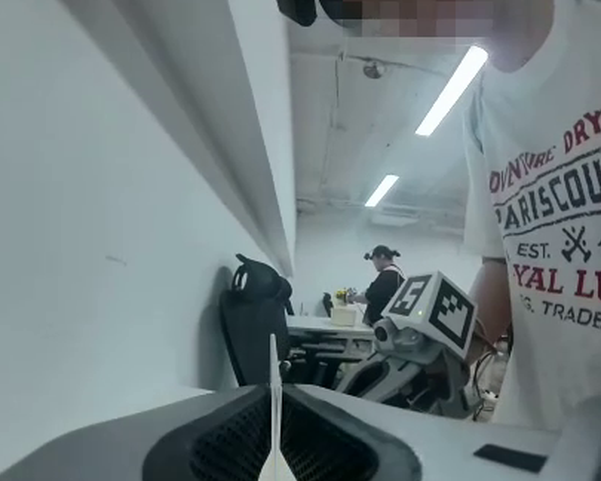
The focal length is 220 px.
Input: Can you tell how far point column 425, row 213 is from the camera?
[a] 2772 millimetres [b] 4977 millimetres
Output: [b]
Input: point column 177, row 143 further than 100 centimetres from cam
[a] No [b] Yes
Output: [a]
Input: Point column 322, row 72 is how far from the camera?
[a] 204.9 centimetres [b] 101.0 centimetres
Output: [a]
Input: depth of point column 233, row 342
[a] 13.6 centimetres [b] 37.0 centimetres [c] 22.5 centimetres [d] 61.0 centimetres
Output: [d]
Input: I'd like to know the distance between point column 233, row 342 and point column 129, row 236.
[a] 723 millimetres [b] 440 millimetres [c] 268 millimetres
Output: [b]
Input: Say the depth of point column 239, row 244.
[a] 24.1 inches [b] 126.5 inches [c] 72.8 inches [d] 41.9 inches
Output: [d]
